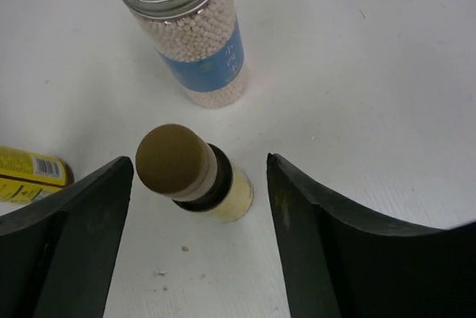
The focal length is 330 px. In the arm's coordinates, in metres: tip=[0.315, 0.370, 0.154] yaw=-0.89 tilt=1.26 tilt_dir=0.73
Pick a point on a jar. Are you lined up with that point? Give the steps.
Jar: pixel (184, 17)
Going straight down, the gripper lands at: (199, 162)
Gap right in the picture ≈ -0.006 m
Gap up in the picture ≈ 0.072 m
Picture right, in the arm's axes = (cos(yaw), sin(yaw)) = (cos(-0.89), sin(-0.89)) = (0.629, -0.777)
Picture up, in the arm's axes = (-sin(yaw), cos(yaw)) = (0.777, 0.629)
Move = gap right * picture right + gap up * picture up = -0.006 * (0.629, -0.777) + 0.072 * (0.777, 0.629) = (0.052, 0.050) m
Goal = tip + move = (0.315, 0.370) + (0.052, 0.050) = (0.367, 0.420) m
Length of the move = sqrt(0.052^2 + 0.050^2) = 0.072 m
Lined up (within 0.02 m)? 0.072 >= 0.02, so no
